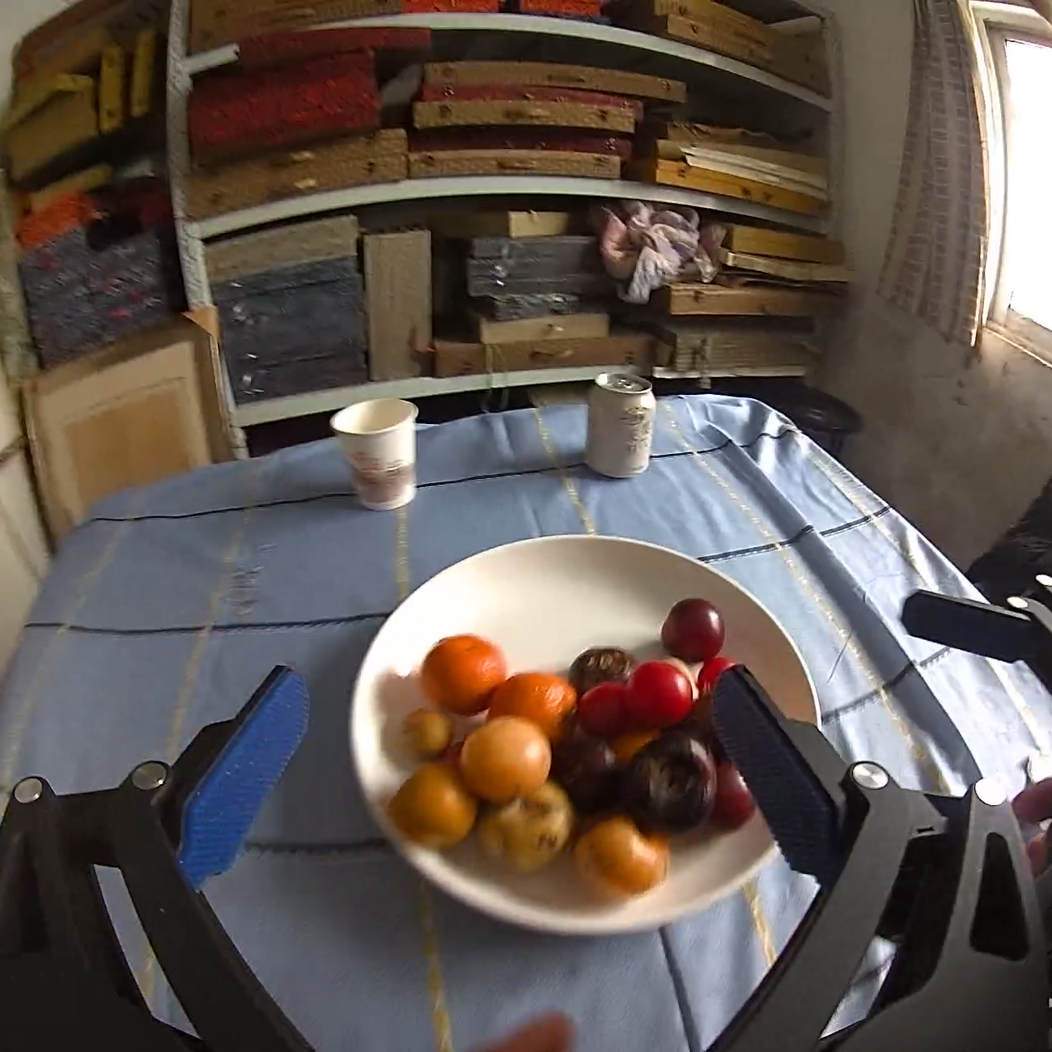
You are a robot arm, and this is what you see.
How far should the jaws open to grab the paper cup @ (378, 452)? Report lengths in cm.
About 5.9 cm
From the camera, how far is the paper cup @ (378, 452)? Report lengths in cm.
About 39.1 cm
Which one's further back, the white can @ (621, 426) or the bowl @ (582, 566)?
The white can
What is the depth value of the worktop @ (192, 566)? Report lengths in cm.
About 36.6 cm
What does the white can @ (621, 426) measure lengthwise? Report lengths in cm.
About 9.7 cm
